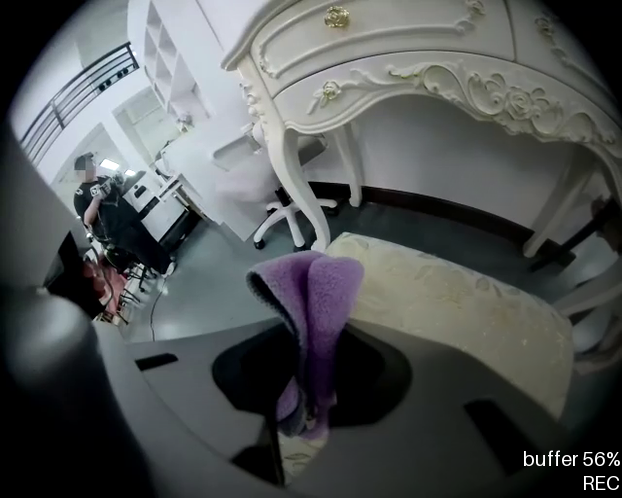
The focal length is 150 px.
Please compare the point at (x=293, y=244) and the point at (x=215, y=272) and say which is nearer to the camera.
the point at (x=293, y=244)
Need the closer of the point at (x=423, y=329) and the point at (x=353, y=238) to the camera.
the point at (x=423, y=329)
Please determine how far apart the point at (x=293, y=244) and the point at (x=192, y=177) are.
673 millimeters
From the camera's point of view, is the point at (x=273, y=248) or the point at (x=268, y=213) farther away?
the point at (x=268, y=213)
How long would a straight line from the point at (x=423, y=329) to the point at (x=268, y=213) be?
1081 millimeters
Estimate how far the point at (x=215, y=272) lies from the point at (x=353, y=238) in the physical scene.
1113 millimeters
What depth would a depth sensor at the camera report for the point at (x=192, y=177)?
612 millimeters
